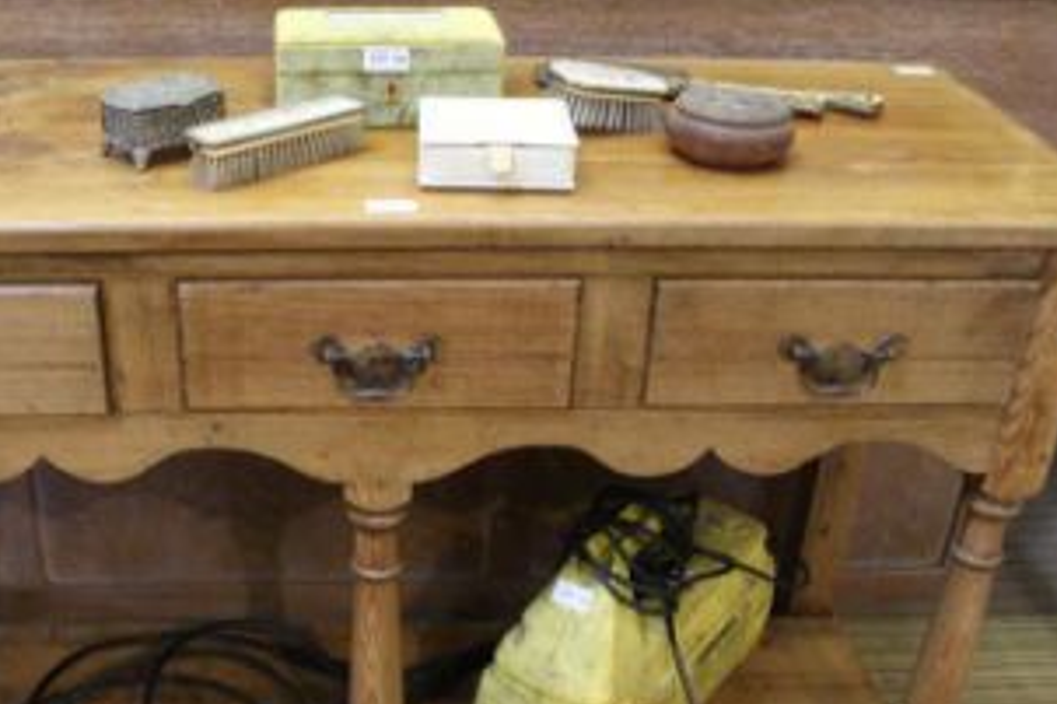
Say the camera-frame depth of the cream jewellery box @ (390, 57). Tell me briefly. The cream jewellery box @ (390, 57) sits about 1.74 metres away.
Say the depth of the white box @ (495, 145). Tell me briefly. The white box @ (495, 145) sits about 1.62 metres away.
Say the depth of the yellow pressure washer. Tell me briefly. The yellow pressure washer sits about 1.90 metres away.
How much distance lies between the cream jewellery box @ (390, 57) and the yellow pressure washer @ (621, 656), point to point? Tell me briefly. Around 0.67 metres.
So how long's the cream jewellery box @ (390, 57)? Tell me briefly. It's 0.23 metres long.
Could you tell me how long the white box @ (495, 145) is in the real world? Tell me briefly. 0.14 metres or so.
